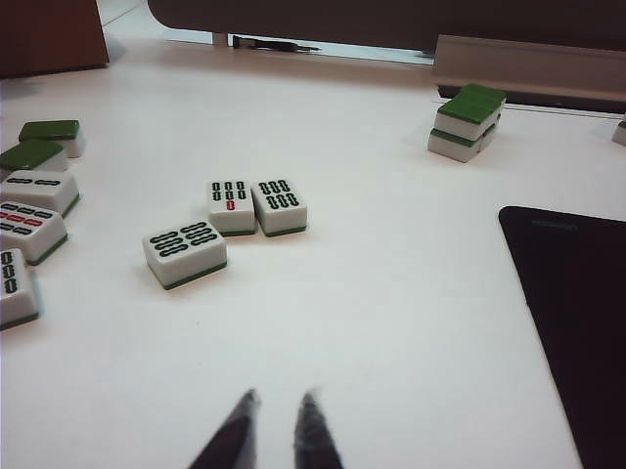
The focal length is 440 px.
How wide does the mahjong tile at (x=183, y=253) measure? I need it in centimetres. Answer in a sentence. To fit around the mahjong tile at (x=183, y=253), the fingers should spread 4.7cm.
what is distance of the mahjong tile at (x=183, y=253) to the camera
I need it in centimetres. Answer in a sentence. Looking through the camera, the mahjong tile at (x=183, y=253) is about 27.2cm away.
